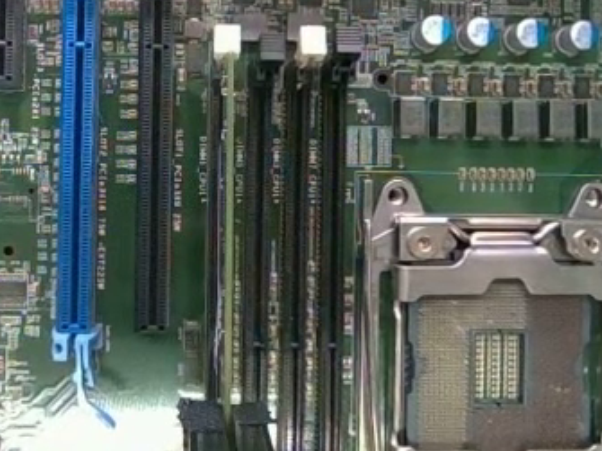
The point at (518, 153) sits 0.210 m from the camera.
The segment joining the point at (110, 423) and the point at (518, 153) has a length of 0.135 m.
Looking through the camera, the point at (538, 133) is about 0.205 m away.
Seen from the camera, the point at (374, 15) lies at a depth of 0.200 m.
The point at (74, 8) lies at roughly 0.176 m from the camera.
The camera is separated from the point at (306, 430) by 0.202 m.
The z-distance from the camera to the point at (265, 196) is 0.196 m.
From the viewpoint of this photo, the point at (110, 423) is 0.186 m away.
